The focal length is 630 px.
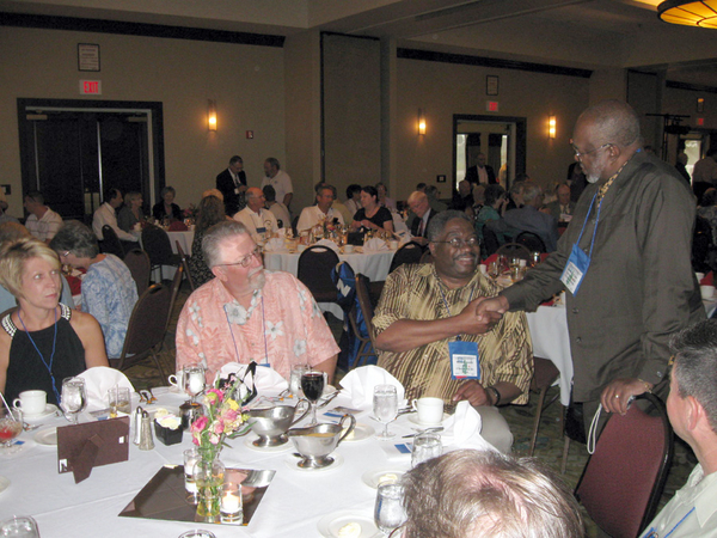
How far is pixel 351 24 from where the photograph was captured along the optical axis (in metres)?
10.5

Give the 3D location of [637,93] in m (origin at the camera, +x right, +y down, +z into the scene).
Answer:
(6.91, -4.34, 15.59)

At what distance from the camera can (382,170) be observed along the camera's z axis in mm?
12164

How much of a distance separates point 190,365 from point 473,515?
201 cm

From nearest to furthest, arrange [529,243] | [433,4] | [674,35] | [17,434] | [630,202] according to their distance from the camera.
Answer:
[17,434] < [630,202] < [529,243] < [433,4] < [674,35]

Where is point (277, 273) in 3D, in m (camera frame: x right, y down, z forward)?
(-0.37, 0.02, 2.87)

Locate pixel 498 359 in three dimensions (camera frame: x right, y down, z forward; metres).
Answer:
(0.60, 0.39, 2.69)

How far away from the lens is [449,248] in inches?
108

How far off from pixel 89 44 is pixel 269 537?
1043 centimetres

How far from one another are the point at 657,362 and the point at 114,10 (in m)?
9.48

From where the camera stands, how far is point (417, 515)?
30.4 inches

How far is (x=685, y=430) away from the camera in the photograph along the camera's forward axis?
1.42m

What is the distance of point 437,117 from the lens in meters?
14.0

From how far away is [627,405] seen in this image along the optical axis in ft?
6.71

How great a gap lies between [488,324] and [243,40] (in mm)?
10090

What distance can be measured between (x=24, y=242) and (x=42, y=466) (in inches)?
49.8

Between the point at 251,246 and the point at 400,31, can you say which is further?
the point at 400,31

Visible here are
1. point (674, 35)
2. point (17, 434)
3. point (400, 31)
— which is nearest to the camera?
point (17, 434)

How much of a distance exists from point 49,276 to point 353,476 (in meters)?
1.65

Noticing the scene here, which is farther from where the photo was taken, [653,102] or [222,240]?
[653,102]

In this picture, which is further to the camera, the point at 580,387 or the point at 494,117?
the point at 494,117

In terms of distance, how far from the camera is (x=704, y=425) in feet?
4.50

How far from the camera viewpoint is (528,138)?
15.7m
